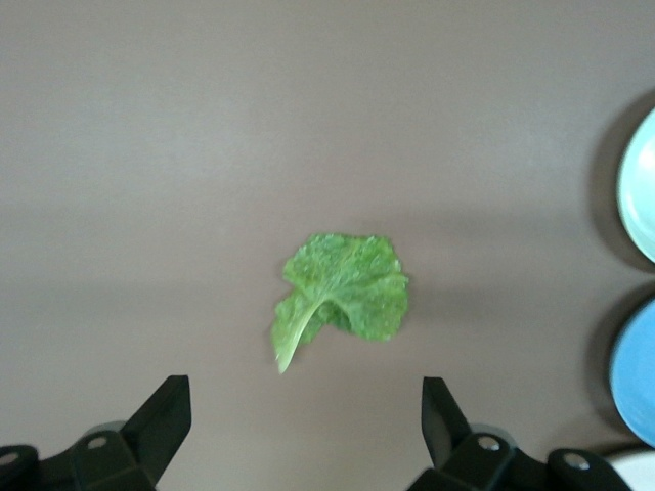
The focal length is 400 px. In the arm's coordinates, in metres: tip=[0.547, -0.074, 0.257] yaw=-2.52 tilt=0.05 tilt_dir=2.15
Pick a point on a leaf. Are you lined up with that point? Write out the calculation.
Leaf: at (349, 280)
Spot straight below the gripper: (321, 277)
Error right in the image: about 0.029 m
Error up in the image: about -0.002 m
Image right, in the arm's axes = (cos(yaw), sin(yaw)) = (cos(-2.52), sin(-2.52)) = (-0.813, -0.582)
Image up, in the arm's axes = (-sin(yaw), cos(yaw)) = (0.582, -0.813)
Move = error right * image right + error up * image up = 0.029 * (-0.813, -0.582) + (-0.002) * (0.582, -0.813) = (-0.025, -0.015) m
Goal = tip + move = (0.547, -0.074) + (-0.025, -0.015) = (0.522, -0.089) m
Distance to move = sqrt((-0.025)^2 + (-0.015)^2) = 0.029 m
Lined up (within 0.02 m)? 0.029 >= 0.02, so no
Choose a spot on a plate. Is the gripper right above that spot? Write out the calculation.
Plate: at (636, 186)
Spot straight below the gripper: (321, 277)
Error right in the image: about 0.317 m
Error up in the image: about 0.088 m
Image right, in the arm's axes = (cos(yaw), sin(yaw)) = (cos(-2.52), sin(-2.52)) = (-0.813, -0.582)
Image up, in the arm's axes = (-sin(yaw), cos(yaw)) = (0.582, -0.813)
Move = error right * image right + error up * image up = 0.317 * (-0.813, -0.582) + 0.088 * (0.582, -0.813) = (-0.207, -0.256) m
Goal = tip + move = (0.547, -0.074) + (-0.207, -0.256) = (0.340, -0.330) m
Distance to move = sqrt((-0.207)^2 + (-0.256)^2) = 0.329 m
Lined up (within 0.02 m)? 0.329 >= 0.02, so no
